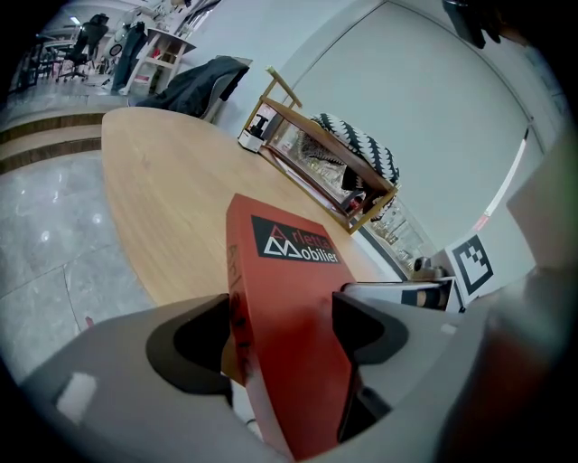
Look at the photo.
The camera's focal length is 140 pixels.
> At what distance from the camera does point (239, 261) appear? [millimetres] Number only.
94
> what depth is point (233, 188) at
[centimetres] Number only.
22.5
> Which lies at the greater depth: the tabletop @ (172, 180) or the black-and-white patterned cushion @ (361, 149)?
black-and-white patterned cushion
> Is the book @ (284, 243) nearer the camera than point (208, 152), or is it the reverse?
book @ (284, 243)
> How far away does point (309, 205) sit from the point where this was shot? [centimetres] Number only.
42.1
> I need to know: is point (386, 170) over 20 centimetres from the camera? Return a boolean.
True
